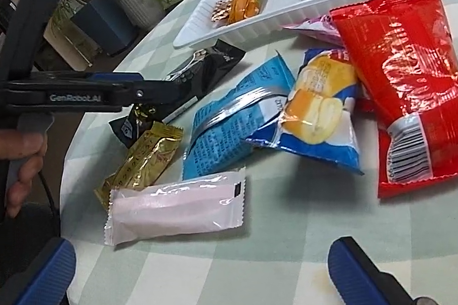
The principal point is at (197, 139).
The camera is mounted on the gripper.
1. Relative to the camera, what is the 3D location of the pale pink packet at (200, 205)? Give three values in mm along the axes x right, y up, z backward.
[0, -33, -184]
